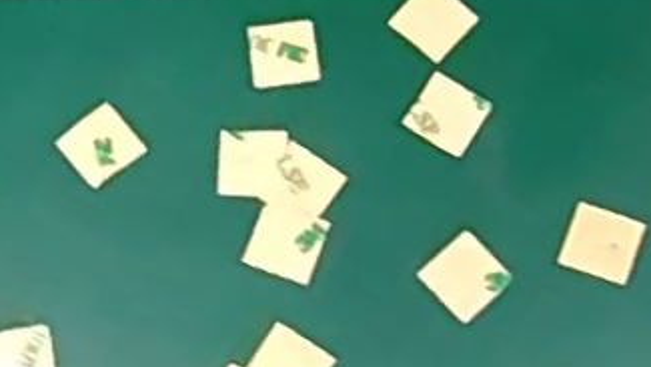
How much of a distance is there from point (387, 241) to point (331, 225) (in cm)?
1.3

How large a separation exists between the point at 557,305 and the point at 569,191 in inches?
1.04

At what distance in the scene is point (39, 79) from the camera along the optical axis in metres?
0.29

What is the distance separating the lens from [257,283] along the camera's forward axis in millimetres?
277

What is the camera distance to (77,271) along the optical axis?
279 millimetres

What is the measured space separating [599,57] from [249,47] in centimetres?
8.2

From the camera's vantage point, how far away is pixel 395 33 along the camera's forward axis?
0.961 feet

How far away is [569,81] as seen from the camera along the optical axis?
11.38 inches

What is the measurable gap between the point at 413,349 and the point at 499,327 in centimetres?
2.0

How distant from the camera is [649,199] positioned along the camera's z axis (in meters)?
0.28

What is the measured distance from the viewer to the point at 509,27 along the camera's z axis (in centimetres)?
29.2

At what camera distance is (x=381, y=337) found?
27.2cm

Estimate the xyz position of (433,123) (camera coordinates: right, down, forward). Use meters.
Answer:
(0.025, -0.014, 0.285)

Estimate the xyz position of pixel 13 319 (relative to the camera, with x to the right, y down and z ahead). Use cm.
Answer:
(-6.9, 3.0, 27.7)

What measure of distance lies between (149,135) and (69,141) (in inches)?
0.73

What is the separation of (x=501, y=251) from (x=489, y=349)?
0.02m

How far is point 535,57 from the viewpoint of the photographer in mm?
290

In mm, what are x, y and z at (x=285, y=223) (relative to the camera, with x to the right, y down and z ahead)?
(-9, 9, 280)
